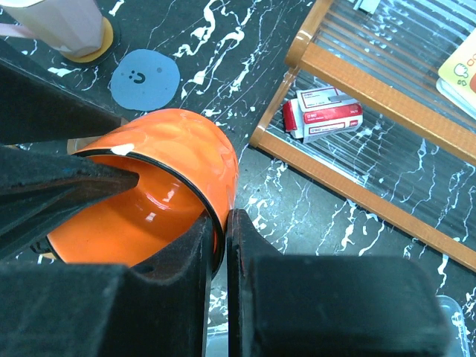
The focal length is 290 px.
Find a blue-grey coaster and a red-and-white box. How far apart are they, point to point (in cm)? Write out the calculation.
Blue-grey coaster: at (145, 79), depth ≈ 37.4 cm
Red-and-white box: at (323, 111), depth ≈ 33.7 cm
Gap across the image ≈ 22.4 cm
Depth gap = 37.4 − 33.7 = 3.7 cm
Distance = √(gap across the image² + depth gap²) = √(22.4² + 3.7²) = 22.7 cm
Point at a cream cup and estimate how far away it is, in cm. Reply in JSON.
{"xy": [67, 26], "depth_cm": 30.2}
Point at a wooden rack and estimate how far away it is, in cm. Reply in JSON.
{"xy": [357, 82], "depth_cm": 21.7}
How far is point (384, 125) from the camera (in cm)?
37.9
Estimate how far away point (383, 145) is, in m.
0.377
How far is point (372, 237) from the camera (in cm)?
36.8
